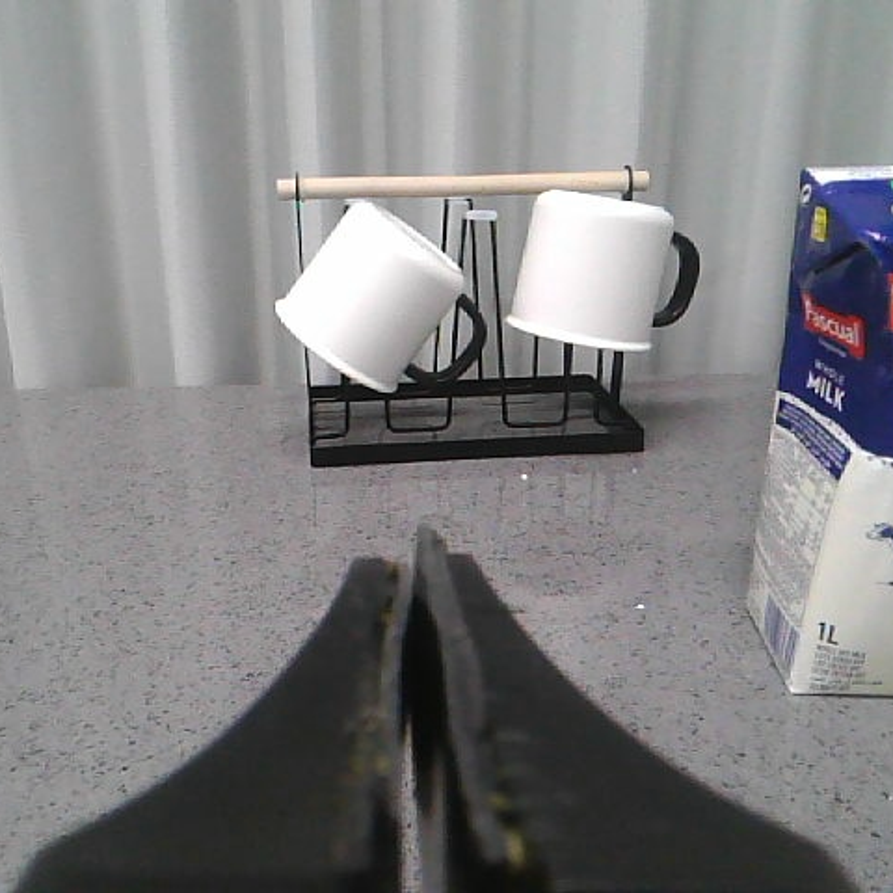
Would the milk carton at (877,540) appear on the right or left if this photo were shown mirrored?
left
Hit the cup from its left side, as seen in the image: would it move toward the picture's middle?
no
